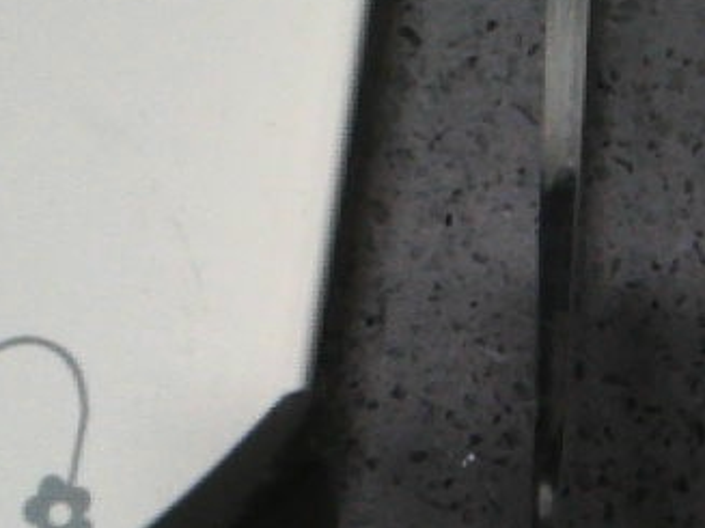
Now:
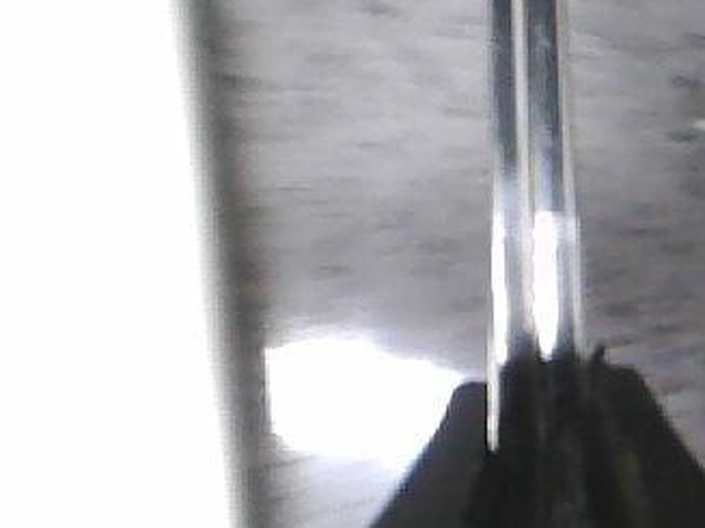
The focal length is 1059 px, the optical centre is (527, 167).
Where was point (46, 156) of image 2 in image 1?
[217, 77]
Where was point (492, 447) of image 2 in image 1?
on the gripper
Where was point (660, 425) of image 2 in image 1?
on the gripper
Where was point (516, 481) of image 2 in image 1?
on the gripper
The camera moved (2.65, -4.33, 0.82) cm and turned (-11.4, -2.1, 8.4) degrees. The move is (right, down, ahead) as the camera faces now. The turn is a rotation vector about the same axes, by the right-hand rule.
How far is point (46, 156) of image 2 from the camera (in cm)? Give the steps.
In image 1: (217, 77)
Lens distortion: small
With the camera's turn undone = (217, 77) rotated by (11.4, 2.1, -8.4) degrees = (224, -93)
Parallax in y = -93 − 156 = -249 px
Pixels from centre = -93 − 167 = -260 px
Depth = (focal length × move down − pixels from centre × move ahead) ÷ parallax = (1059 × (-4.33) − (-260) × 0.82) ÷ (-249) = (-4585.47 − (-213.2)) ÷ (-249) = -4372.27 ÷ (-249) = 17.6 cm
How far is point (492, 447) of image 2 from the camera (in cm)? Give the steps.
In image 1: it moves with the camera, so can't triangulate
Depth ≈ 9.6 cm
